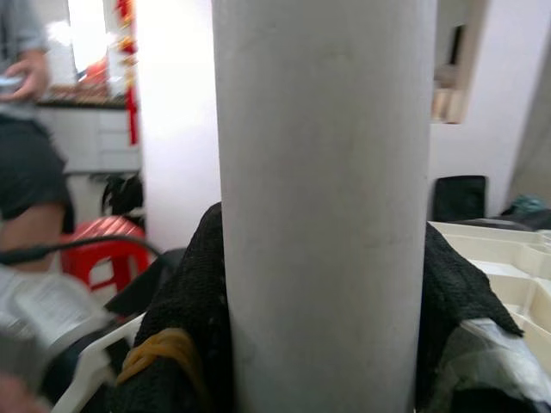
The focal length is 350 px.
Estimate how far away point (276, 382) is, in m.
0.056
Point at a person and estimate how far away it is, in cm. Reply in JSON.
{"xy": [27, 128], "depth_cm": 92.3}
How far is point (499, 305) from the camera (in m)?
0.058
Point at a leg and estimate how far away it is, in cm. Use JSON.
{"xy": [324, 206], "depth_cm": 5.2}
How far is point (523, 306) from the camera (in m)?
0.368
